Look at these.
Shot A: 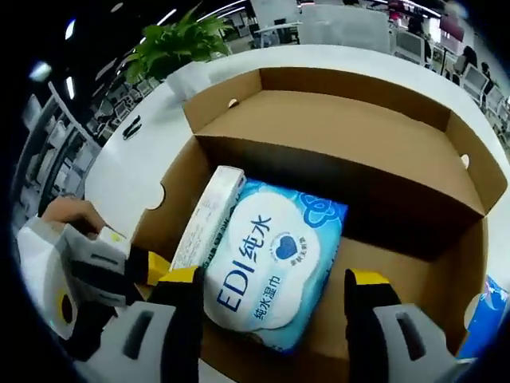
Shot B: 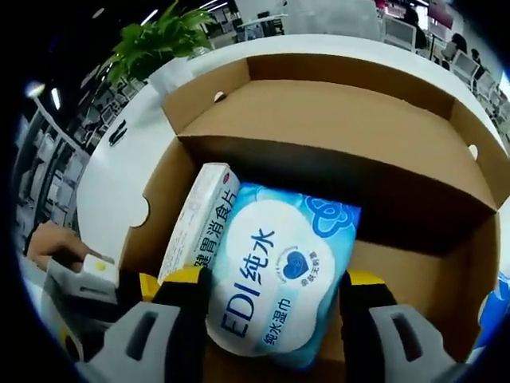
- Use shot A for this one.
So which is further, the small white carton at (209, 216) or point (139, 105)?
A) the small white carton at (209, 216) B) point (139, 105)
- B)
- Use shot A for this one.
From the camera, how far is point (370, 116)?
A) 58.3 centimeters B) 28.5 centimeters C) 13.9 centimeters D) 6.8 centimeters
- C)
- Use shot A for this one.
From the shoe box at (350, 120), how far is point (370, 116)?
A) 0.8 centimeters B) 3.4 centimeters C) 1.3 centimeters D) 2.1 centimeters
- B)
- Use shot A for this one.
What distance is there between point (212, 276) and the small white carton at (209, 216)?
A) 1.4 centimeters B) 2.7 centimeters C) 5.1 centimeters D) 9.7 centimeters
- C)
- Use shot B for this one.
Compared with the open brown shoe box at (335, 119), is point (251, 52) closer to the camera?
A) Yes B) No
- B)
